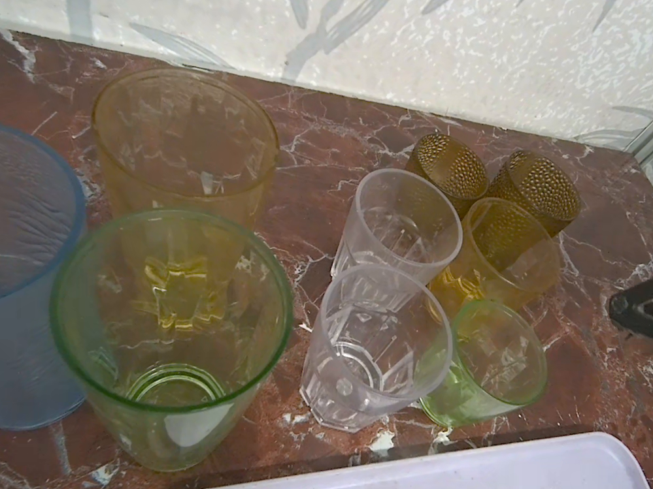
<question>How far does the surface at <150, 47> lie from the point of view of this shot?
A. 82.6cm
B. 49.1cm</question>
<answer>B. 49.1cm</answer>
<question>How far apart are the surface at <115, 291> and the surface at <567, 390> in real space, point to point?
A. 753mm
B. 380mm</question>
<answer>B. 380mm</answer>
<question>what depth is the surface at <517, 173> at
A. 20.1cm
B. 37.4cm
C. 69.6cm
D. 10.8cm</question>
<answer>B. 37.4cm</answer>
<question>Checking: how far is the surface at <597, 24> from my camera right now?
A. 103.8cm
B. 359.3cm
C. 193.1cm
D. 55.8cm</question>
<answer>D. 55.8cm</answer>
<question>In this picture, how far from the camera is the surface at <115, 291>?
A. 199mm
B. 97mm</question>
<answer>A. 199mm</answer>
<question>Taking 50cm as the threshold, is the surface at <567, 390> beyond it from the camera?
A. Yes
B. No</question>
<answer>B. No</answer>
